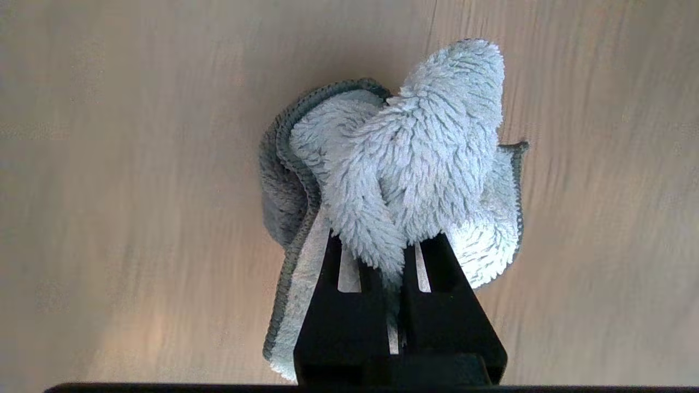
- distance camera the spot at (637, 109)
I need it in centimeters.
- About 25.5 cm.
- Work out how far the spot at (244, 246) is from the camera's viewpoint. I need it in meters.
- About 0.204 m from the camera.
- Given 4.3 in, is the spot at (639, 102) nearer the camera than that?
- no
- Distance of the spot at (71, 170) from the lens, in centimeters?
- Depth: 17.1 cm.
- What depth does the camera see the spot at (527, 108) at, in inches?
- It's roughly 10.0 in from the lens.
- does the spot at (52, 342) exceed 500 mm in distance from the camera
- no
